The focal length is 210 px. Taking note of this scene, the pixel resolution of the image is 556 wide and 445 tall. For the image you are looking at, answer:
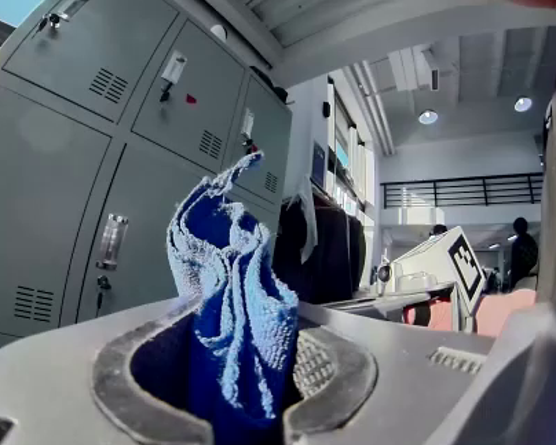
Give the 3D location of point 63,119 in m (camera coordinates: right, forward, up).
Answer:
(-0.372, 0.215, 0.178)

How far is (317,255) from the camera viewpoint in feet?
4.695

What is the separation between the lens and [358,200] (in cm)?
498.1

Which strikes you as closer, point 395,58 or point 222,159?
point 222,159

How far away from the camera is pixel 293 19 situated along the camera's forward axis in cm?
119.8

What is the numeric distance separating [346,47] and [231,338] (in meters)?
1.756

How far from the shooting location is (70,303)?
0.829 ft

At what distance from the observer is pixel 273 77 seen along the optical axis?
154.1cm

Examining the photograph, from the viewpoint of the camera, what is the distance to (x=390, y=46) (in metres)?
1.096

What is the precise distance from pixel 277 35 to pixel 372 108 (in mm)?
4121

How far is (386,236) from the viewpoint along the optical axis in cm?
644.5

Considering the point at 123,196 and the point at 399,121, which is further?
the point at 399,121

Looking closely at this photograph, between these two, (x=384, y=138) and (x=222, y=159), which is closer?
(x=222, y=159)

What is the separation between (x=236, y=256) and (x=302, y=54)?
1.816 metres

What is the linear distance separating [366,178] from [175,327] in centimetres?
609.3

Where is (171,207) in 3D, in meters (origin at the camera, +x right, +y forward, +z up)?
(-0.242, 0.432, 0.031)

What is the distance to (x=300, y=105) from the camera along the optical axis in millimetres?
1950

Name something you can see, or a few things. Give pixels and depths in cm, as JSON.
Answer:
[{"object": "lockers", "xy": [50, 205], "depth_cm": 21.8}, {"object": "cloth", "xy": [233, 321], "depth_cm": 8.9}]
